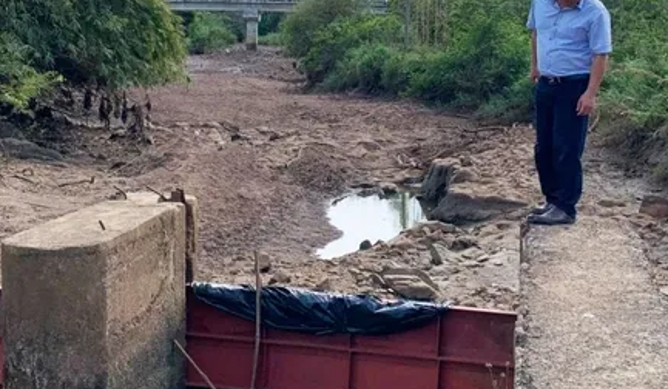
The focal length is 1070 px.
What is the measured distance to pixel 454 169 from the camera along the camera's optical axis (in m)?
19.0

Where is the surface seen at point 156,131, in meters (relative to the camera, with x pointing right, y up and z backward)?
(-3.87, 1.36, -23.46)

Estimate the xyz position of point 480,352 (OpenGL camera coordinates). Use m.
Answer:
(0.98, -1.06, -7.14)

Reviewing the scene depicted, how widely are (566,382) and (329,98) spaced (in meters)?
32.6

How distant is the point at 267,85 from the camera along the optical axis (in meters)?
43.6

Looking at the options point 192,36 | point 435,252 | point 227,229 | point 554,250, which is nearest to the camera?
point 554,250

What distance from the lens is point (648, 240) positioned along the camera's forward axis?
1270 cm

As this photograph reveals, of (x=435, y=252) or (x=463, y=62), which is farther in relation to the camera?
(x=463, y=62)

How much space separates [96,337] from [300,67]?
4146cm

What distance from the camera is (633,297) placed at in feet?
18.5

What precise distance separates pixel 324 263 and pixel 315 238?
156 inches

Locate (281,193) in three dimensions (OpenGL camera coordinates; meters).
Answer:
(-0.93, 0.01, -18.96)

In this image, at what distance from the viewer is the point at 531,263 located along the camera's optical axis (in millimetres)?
6270

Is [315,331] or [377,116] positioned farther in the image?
[377,116]

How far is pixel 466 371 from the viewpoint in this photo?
716 cm

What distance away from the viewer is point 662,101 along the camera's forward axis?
1736 centimetres

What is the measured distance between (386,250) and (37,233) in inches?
292

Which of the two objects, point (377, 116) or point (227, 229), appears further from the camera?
point (377, 116)

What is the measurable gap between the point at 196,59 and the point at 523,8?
3643cm

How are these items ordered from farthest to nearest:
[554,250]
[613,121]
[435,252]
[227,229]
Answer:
[613,121] → [227,229] → [435,252] → [554,250]

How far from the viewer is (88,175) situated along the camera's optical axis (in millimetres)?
17845

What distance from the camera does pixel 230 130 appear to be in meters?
25.6

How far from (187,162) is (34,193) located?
12.8ft
